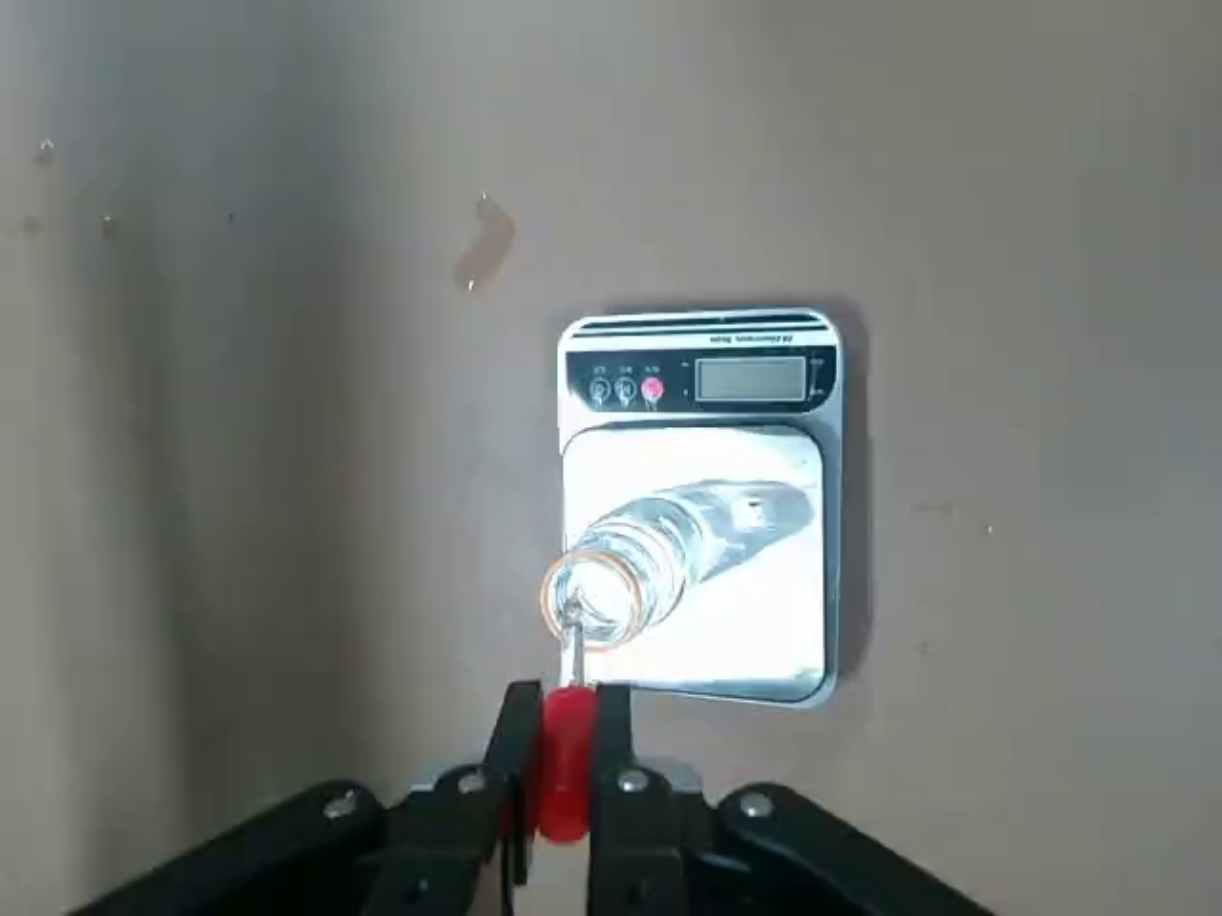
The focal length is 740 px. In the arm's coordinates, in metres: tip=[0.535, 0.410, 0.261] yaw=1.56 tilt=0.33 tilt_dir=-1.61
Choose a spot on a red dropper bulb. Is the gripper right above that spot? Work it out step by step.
Red dropper bulb: pixel (568, 764)
Spot straight below the gripper: (744, 523)
Gap right in the image: about 0.008 m (measured in the arm's xy plane; from this camera angle, the point appears left of the landing spot)
Gap up in the image: about 0.002 m
Image right, in the arm's axes = (cos(yaw), sin(yaw)) = (cos(1.56), sin(1.56)) = (0.011, 1.000)
Image up, in the arm's axes = (-sin(yaw), cos(yaw)) = (-1.000, 0.011)
Move = gap right * image right + gap up * image up = 0.008 * (0.011, 1.000) + 0.002 * (-1.000, 0.011) = (-0.002, 0.008) m
Target = tip + move = (0.535, 0.410) + (-0.002, 0.008) = (0.533, 0.418) m
Length of the move = sqrt((-0.002)^2 + 0.008^2) = 0.008 m
Lined up (within 0.02 m)? 0.008 < 0.02, so yes
